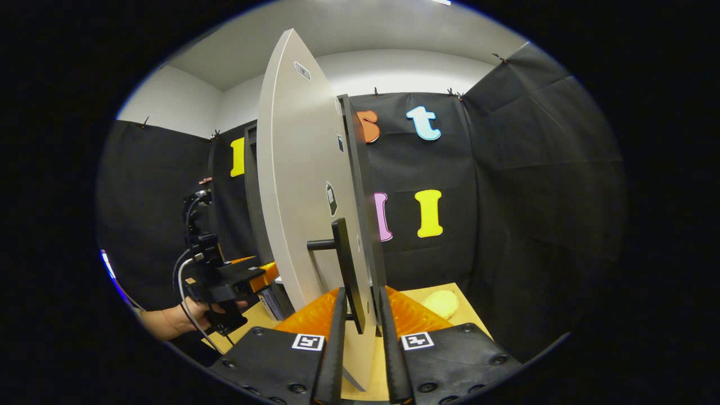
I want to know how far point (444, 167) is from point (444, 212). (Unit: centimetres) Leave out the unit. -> 26.8
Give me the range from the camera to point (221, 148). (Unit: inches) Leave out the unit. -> 35.6
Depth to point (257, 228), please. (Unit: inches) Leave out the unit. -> 17.3
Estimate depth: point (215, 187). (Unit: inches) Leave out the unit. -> 35.7
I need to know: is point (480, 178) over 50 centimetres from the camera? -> yes
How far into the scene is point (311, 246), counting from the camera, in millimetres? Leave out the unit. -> 134
